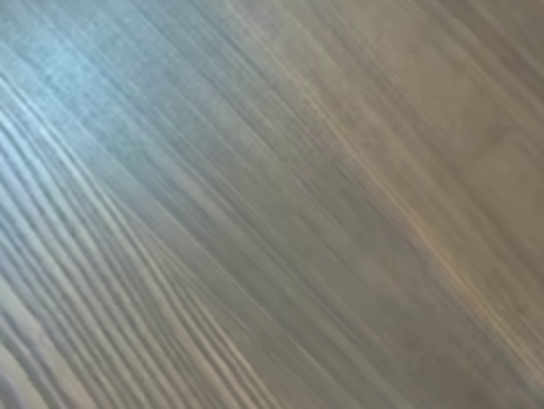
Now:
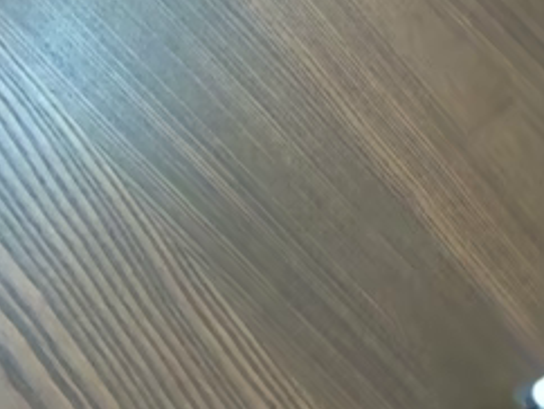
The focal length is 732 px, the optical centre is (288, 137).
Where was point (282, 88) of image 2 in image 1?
[280, 120]
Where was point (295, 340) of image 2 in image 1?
[294, 371]
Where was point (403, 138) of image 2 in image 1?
[400, 169]
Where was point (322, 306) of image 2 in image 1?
[320, 337]
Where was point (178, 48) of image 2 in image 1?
[178, 80]
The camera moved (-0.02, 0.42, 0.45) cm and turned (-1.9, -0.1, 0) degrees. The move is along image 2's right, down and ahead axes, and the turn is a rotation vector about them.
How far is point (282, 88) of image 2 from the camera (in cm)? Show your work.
Same point in image 1: (280, 120)
Lens distortion: small
With the camera's turn undone = (280, 120) rotated by (1.9, 0.1, 0) degrees = (281, 96)
Parallax in y = 96 - 88 = 8 px, too small to triangulate
Depth by eye: about 44.0 cm
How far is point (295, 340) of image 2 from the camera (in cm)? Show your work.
Same point in image 1: (294, 371)
Lens distortion: small
With the camera's turn undone = (294, 371) rotated by (1.9, 0.1, 0) degrees = (295, 345)
Parallax in y = 345 - 340 = 5 px, too small to triangulate
Depth by eye: about 41.5 cm
